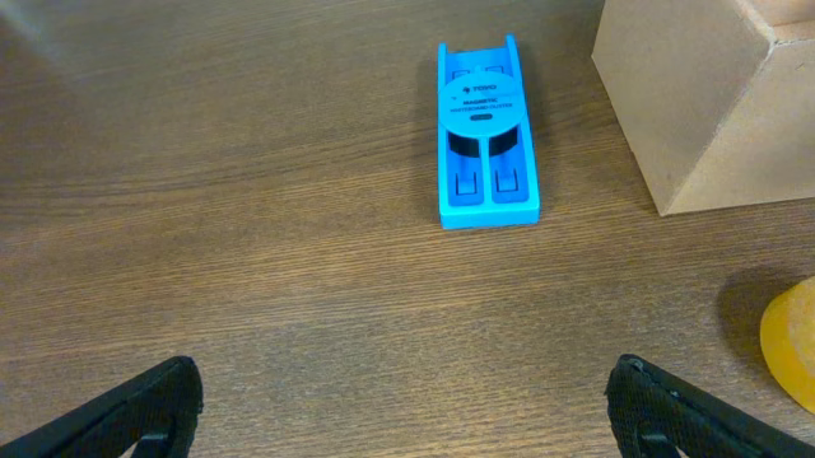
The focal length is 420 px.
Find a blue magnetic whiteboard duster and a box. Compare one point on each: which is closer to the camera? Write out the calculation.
Blue magnetic whiteboard duster: pixel (488, 171), depth ≈ 22.3 cm
Box: pixel (706, 61), depth ≈ 16.5 cm
Depths: 16.5 < 22.3
Closer: box
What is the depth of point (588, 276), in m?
0.207
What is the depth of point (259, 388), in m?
0.206
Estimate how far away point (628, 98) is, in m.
0.235
